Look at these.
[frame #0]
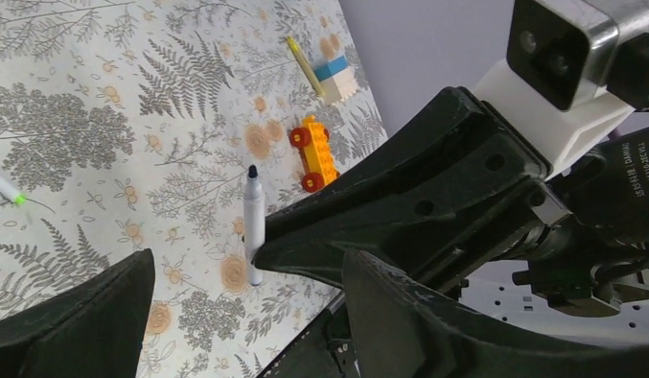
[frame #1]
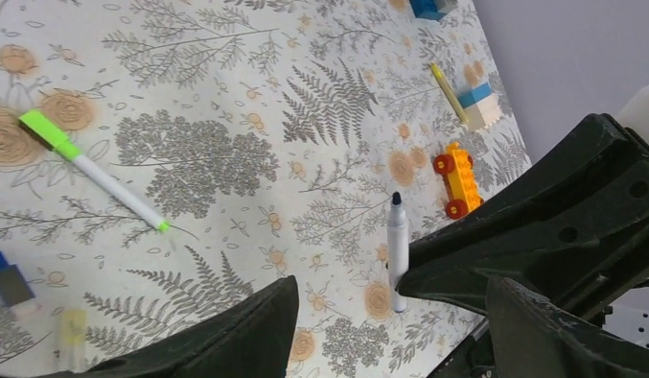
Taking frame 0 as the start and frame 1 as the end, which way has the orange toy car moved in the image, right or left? right
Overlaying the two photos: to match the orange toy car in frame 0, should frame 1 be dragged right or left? left
